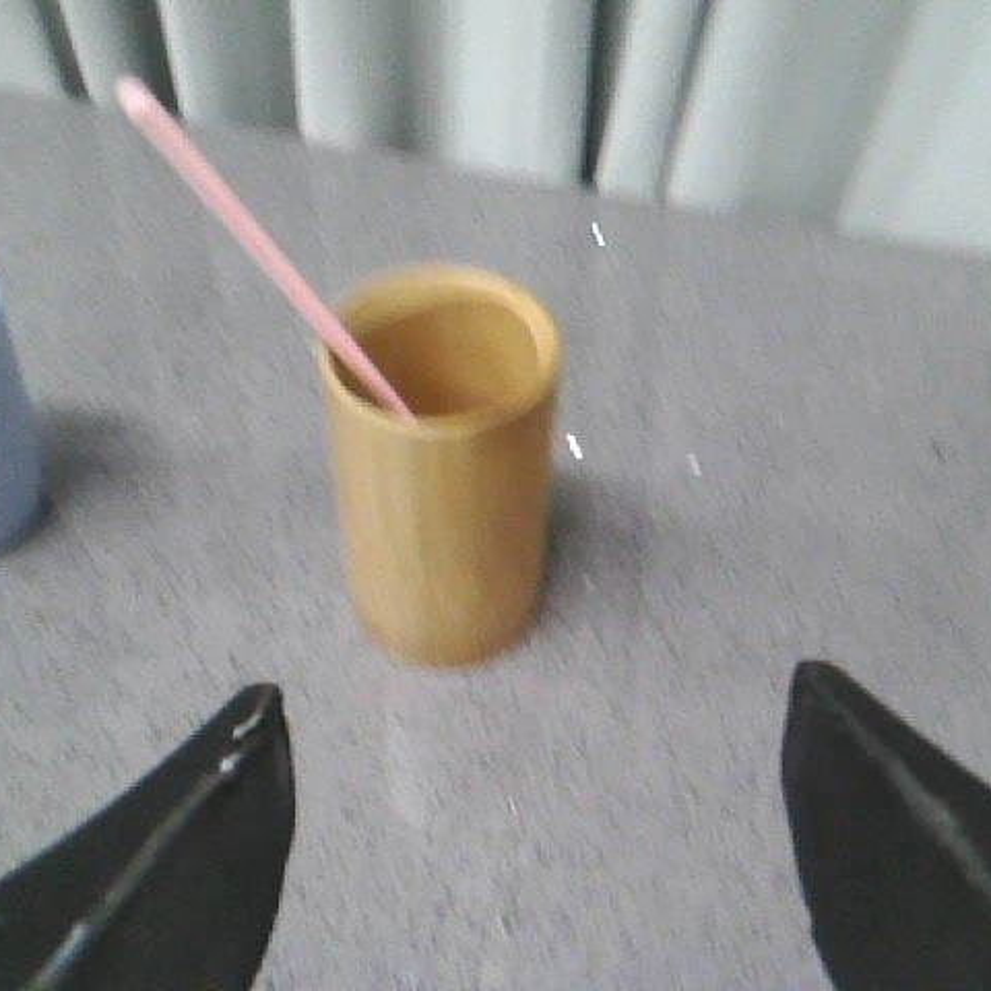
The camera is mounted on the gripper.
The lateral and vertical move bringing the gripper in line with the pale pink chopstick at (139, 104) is 104 mm to the left and 67 mm up.
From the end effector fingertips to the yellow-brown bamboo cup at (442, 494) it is 213 mm.
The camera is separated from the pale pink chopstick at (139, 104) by 261 mm.
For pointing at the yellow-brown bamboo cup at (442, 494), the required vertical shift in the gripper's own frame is down.
